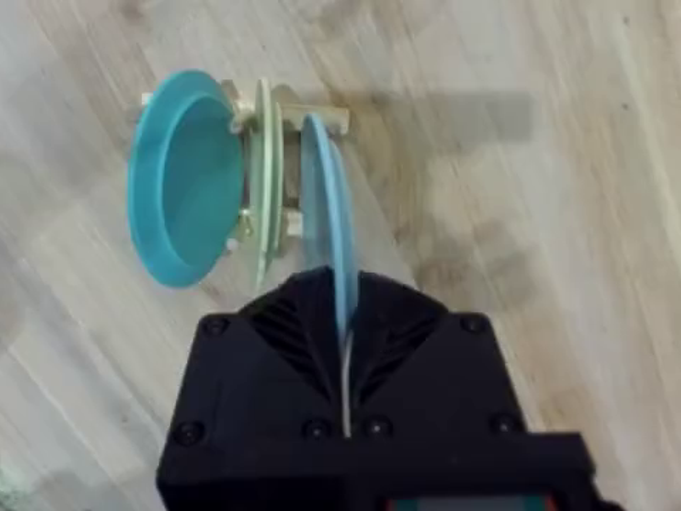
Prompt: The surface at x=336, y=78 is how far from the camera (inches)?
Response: 12.9 in

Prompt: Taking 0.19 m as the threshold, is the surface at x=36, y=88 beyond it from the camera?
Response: yes

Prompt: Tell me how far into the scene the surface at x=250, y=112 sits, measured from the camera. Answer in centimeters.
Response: 30.9 cm

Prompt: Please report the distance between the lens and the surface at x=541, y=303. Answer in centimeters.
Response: 38.7 cm

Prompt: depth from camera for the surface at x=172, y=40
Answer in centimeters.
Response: 31.4 cm

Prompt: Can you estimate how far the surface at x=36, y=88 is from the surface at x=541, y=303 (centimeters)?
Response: 37.0 cm

